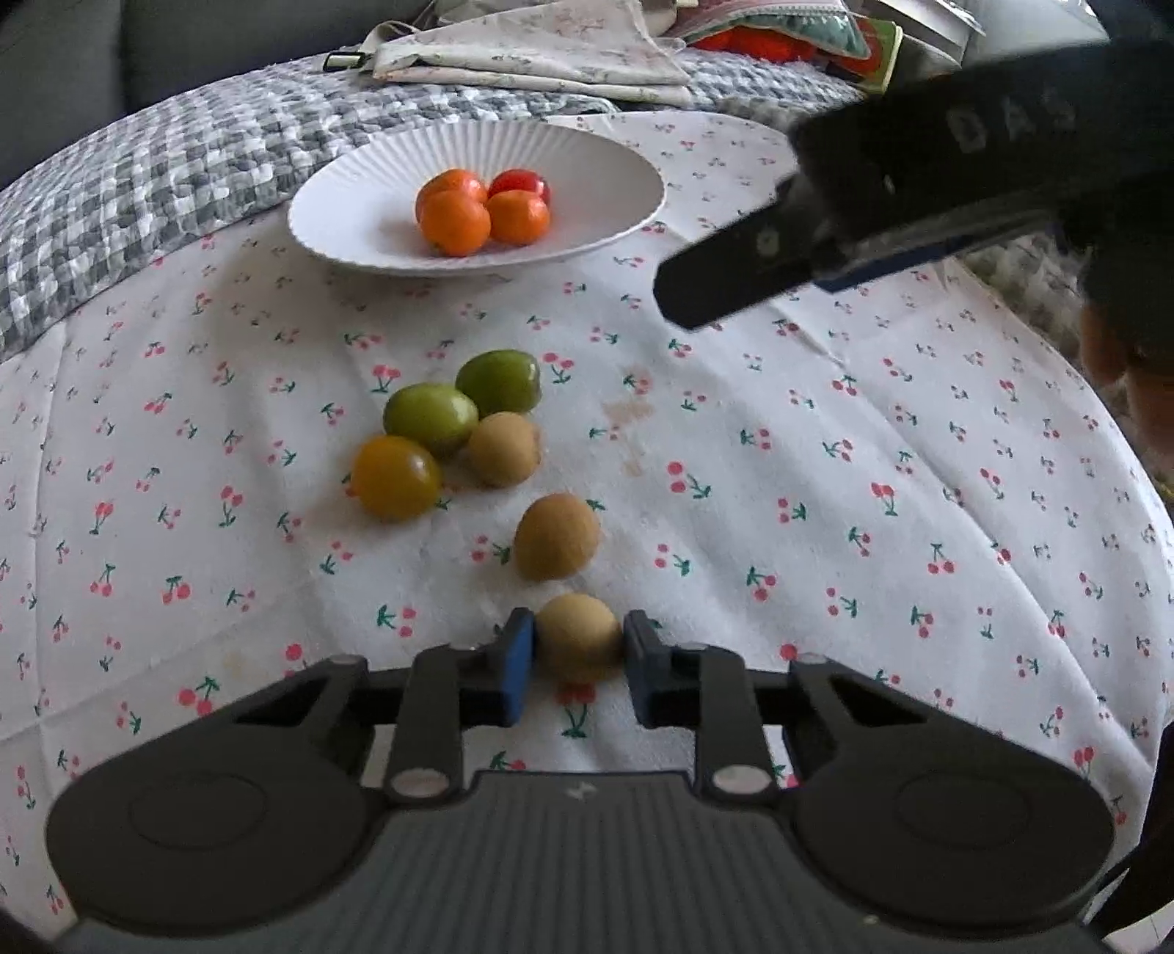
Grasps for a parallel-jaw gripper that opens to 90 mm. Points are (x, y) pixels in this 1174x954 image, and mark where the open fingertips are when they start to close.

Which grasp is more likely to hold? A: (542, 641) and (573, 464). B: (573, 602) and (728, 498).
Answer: A

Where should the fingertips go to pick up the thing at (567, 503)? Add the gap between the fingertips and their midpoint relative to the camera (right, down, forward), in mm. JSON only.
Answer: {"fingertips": [[484, 542], [631, 550]], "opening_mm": 49, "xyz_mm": [-7, 18, 180]}

